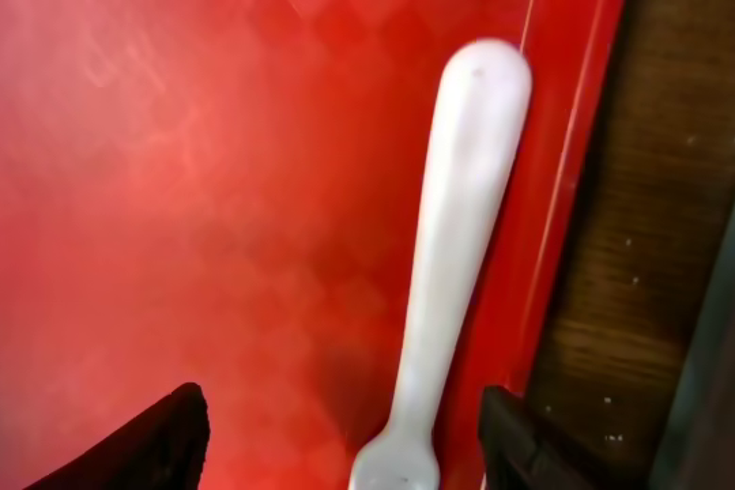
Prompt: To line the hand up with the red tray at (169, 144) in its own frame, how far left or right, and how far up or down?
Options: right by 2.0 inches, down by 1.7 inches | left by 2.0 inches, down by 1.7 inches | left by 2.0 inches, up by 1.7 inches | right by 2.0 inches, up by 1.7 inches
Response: left by 2.0 inches, up by 1.7 inches

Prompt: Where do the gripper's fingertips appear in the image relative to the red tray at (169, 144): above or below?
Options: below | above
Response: below

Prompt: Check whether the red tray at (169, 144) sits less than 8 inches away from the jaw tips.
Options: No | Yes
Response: Yes

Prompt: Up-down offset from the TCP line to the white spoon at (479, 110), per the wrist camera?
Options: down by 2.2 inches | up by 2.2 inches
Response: up by 2.2 inches

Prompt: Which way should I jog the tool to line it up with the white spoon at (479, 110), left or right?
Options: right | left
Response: right

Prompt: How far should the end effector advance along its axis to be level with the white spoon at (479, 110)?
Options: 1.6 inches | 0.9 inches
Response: 1.6 inches

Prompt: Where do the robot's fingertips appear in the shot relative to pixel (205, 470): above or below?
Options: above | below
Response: above

